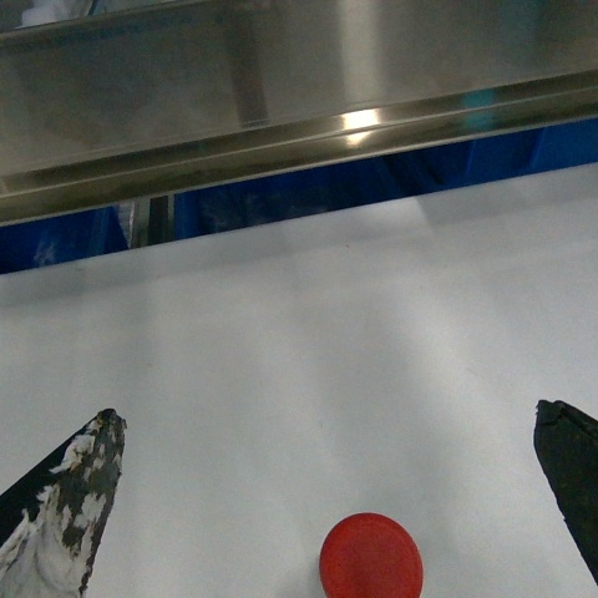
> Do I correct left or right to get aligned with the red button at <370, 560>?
Right.
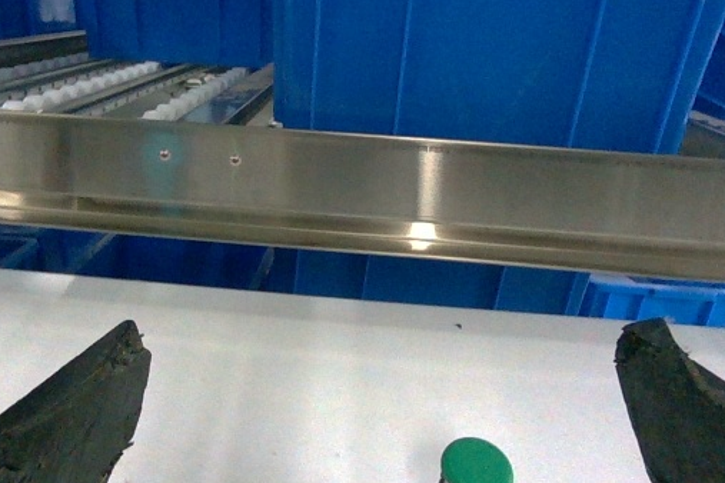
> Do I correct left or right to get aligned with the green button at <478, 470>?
Right.
